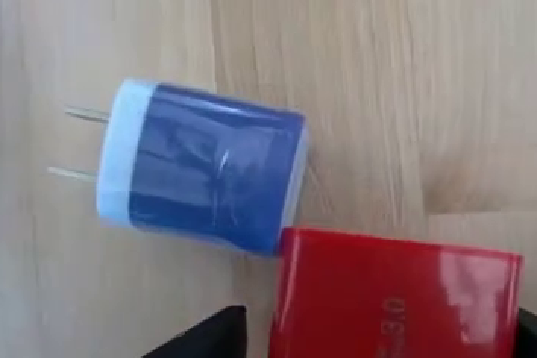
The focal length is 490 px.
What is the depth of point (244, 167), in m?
0.088
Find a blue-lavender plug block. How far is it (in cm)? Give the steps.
Position in the image: (204, 152)
Opposite edges: (186, 235), (217, 96)
Size in pixels = sqrt((217 - 186)^2 + (235 - 96)^2) = 142 px
Physical size: about 2.6 cm
Depth = focal length * physical size / size in pixels = 490 * 2.6 / 142 = 9.0 cm
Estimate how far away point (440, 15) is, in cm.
11.5
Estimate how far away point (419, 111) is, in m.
0.115
